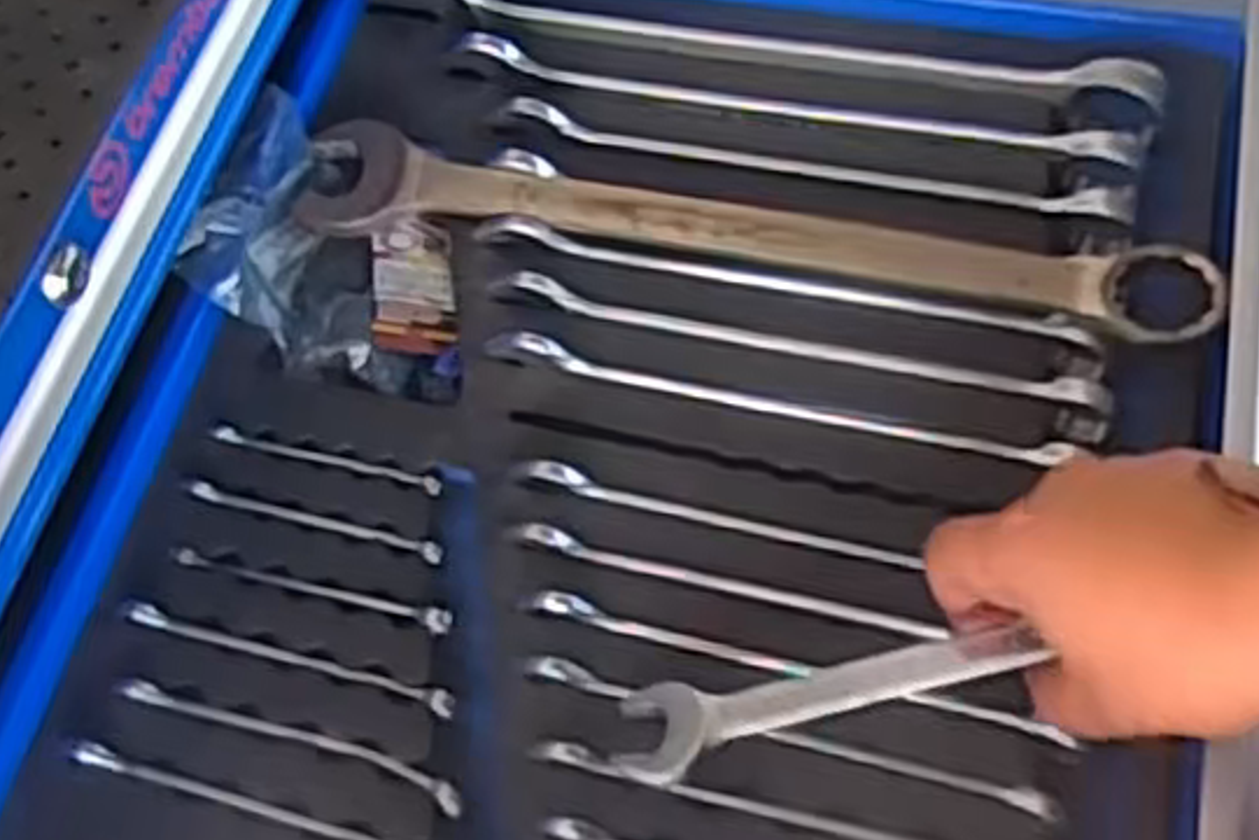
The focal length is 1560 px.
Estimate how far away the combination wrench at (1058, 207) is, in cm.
65.1
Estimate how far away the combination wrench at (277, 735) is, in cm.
55.4
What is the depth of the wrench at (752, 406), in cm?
59.5
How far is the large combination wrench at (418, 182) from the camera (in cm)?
63.2
